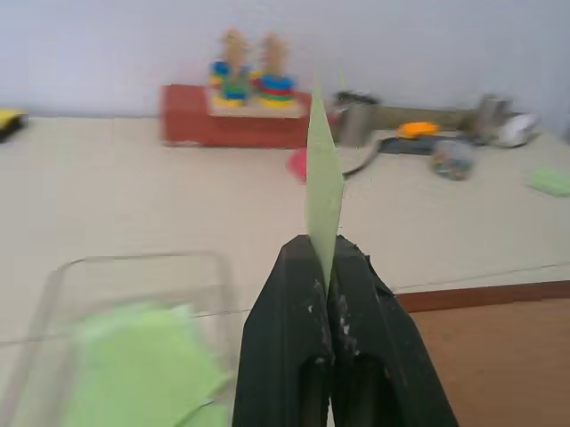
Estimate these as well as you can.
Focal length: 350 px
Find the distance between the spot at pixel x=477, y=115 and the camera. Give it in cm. 75.6 cm.
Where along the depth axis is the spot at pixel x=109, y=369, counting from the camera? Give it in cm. 25.4 cm.
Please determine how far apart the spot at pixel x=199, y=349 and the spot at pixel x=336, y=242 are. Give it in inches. 9.8 in.
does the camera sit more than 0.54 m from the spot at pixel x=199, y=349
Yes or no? No.
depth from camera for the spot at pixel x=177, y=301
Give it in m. 0.324 m.
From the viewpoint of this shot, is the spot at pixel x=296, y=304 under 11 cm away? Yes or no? Yes.
